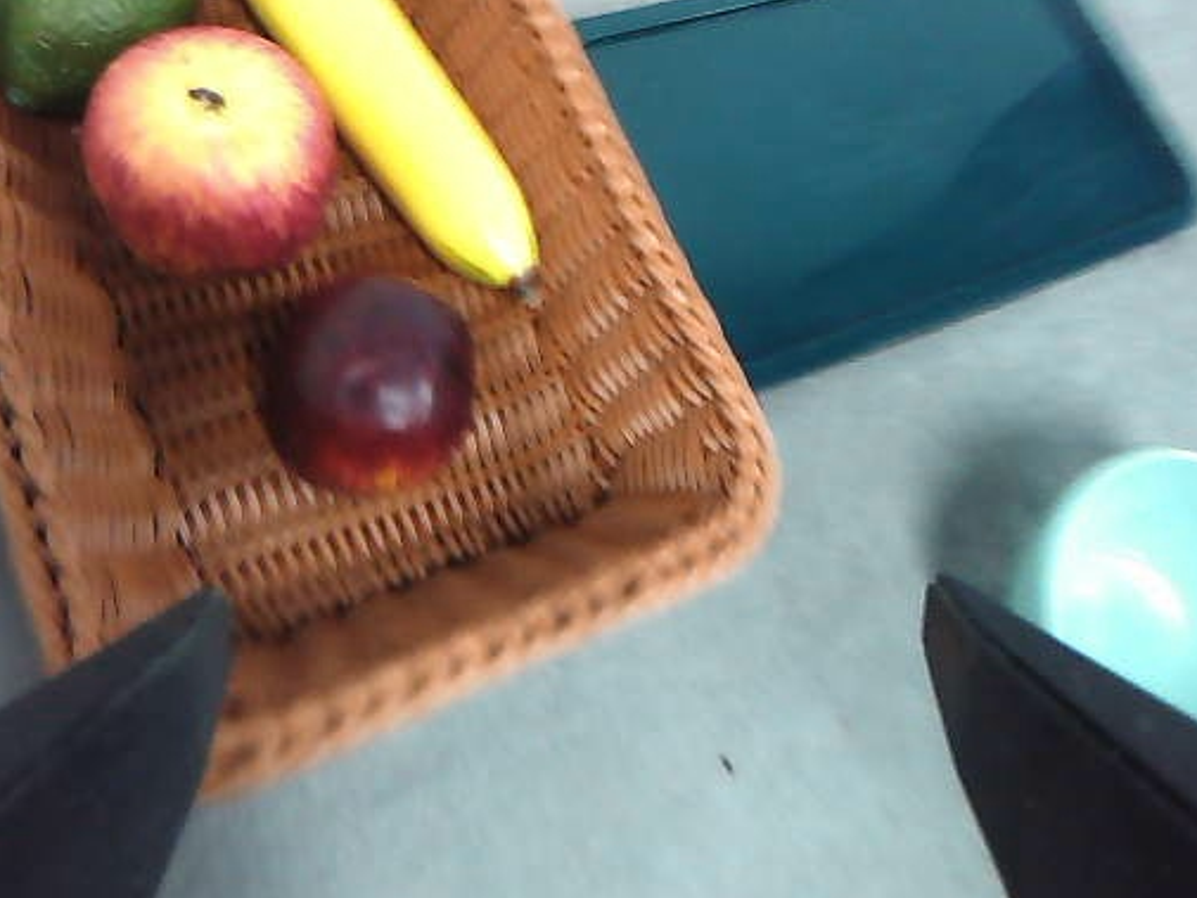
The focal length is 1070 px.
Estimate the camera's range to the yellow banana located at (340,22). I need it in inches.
Roughly 13.2 in.

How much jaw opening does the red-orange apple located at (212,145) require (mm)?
68 mm wide.

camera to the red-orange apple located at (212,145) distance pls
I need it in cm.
That's 29.0 cm.

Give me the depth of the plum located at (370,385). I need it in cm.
Its depth is about 28.4 cm.

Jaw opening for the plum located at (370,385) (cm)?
Approximately 5.6 cm.

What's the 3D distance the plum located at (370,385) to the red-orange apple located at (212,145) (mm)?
~78 mm

